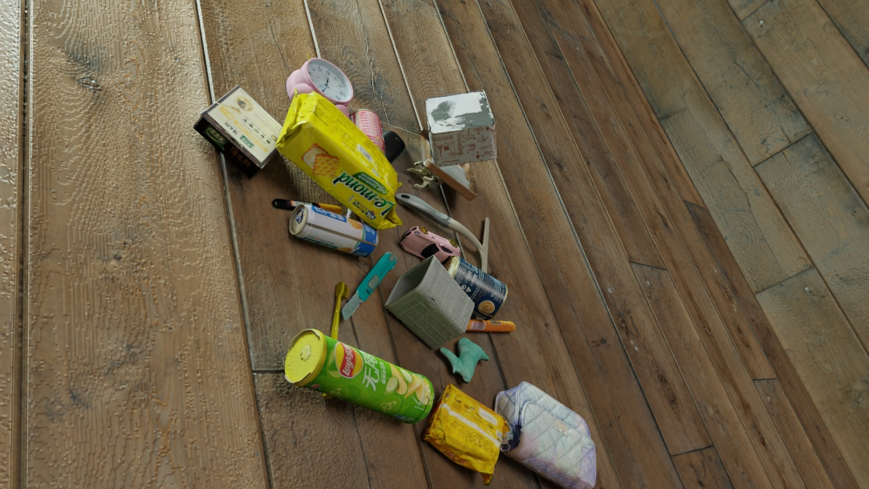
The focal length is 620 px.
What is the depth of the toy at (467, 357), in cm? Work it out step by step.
Edge pixels: (439, 348), (473, 376)
Physical size parallel to the image plane ≈ 7.4 cm
Apparent size = √((473 − 439)² + (376 − 348)²) = 44 px
Depth = focal length × physical size / apparent size = 620 × 7.4 / 44 = 104.3 cm
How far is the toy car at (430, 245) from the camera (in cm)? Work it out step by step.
Edge pixels: (406, 231), (460, 256)
Physical size parallel to the image plane ≈ 10.7 cm
Apparent size = √((460 − 406)² + (256 − 231)²) = 60 px
Depth = focal length × physical size / apparent size = 620 × 10.7 / 60 = 110.6 cm
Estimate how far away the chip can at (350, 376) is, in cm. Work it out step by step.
Edge pixels: (287, 351), (434, 401)
Physical size parallel to the image plane ≈ 20.7 cm
Apparent size = √((434 − 287)² + (401 − 351)²) = 155 px
Depth = focal length × physical size / apparent size = 620 × 20.7 / 155 = 82.8 cm
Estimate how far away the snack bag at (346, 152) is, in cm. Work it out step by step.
Edge pixels: (282, 124), (401, 223)
Physical size parallel to the image plane ≈ 24.9 cm
Apparent size = √((401 − 282)² + (223 − 124)²) = 155 px
Depth = focal length × physical size / apparent size = 620 × 24.9 / 155 = 99.6 cm
